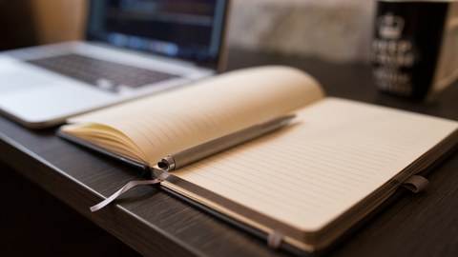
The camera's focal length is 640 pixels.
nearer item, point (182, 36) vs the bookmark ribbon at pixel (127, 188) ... The bookmark ribbon at pixel (127, 188).
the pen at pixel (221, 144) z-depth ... 46 cm.
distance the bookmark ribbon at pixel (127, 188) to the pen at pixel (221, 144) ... 8 cm.
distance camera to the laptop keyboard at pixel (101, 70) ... 71 cm.
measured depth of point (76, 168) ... 46 cm.
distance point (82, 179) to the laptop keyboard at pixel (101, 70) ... 29 cm.
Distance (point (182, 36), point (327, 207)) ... 39 cm.
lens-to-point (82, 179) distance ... 44 cm.
